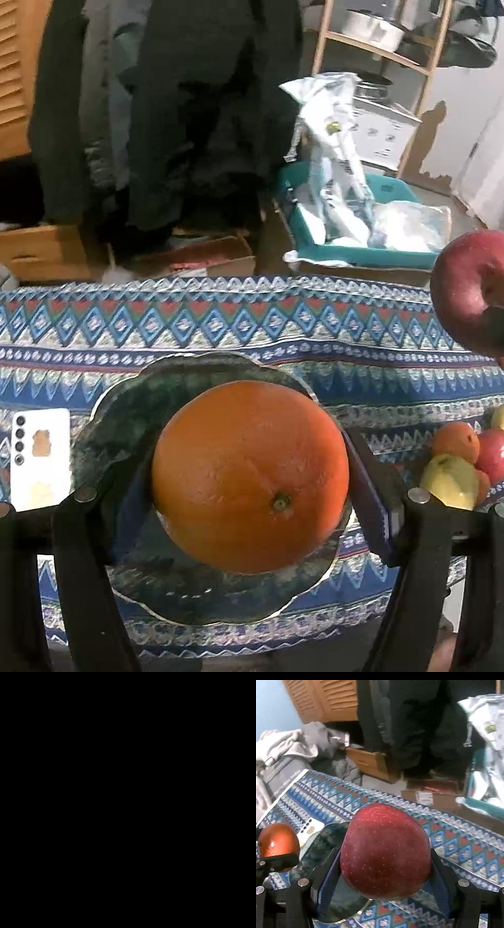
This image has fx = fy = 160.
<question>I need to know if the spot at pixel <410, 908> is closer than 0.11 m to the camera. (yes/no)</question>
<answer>no</answer>
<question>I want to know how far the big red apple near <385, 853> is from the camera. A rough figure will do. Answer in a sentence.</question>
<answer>The big red apple near <385, 853> sits 0.08 m from the camera.</answer>
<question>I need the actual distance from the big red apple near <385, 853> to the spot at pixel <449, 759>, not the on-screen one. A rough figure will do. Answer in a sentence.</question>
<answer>The spot at pixel <449, 759> lies at a distance from the big red apple near <385, 853> of about 0.57 m.</answer>
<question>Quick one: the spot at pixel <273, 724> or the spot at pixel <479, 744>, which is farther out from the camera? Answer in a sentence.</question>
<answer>Ranking the spot at pixel <479, 744> and the spot at pixel <273, 724> by depth, the farther comes out as the spot at pixel <273, 724>.</answer>
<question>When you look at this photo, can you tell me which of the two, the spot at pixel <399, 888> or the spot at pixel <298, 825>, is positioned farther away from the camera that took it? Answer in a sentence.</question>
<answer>In this photo, of the spot at pixel <399, 888> and the spot at pixel <298, 825>, the more distant one is the spot at pixel <298, 825>.</answer>
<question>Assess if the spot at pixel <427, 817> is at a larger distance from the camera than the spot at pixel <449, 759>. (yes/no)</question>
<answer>no</answer>
